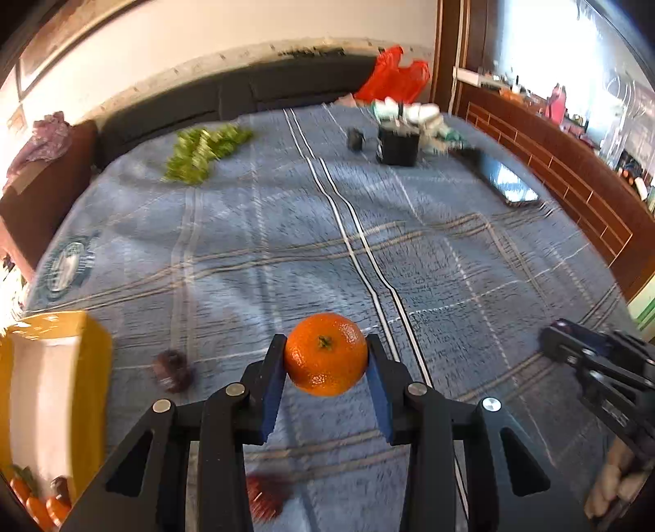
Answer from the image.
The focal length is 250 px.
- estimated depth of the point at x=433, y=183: 25.5 cm
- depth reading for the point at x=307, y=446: 11.9 cm
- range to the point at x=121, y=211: 26.6 cm
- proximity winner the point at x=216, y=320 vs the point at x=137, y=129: The point at x=216, y=320
